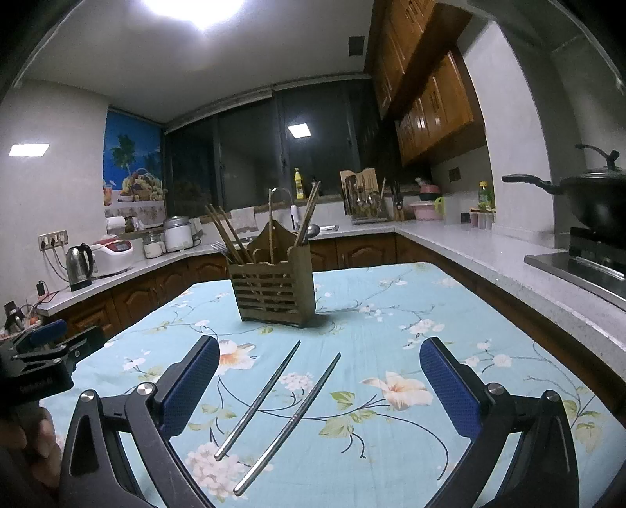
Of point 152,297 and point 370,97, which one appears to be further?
point 370,97

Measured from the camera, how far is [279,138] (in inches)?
77.84

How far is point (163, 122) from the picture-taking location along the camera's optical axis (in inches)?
76.22

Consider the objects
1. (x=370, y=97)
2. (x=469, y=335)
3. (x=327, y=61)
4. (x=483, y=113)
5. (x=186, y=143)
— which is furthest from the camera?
(x=186, y=143)

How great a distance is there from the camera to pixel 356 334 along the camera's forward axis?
1.162 feet

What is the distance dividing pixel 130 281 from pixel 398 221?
5.928ft

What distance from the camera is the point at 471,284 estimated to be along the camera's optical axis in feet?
1.588

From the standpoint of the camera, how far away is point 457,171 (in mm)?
1384

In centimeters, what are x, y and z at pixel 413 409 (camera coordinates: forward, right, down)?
(18.9, 9.1, 13.5)

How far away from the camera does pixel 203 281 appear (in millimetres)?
1574

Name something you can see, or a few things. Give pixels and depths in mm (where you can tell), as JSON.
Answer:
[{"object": "wooden holder", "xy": [274, 289], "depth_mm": 407}, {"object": "black wok", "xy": [587, 195]}]

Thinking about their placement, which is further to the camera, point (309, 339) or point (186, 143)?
point (186, 143)

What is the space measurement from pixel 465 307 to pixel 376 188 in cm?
156.4

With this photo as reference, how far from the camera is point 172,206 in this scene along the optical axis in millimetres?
2183

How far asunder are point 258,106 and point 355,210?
57.62 inches

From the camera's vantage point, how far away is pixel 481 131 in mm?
763

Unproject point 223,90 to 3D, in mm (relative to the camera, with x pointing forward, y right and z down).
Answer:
(1728, -912, -1718)

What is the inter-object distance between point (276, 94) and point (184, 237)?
1.605m
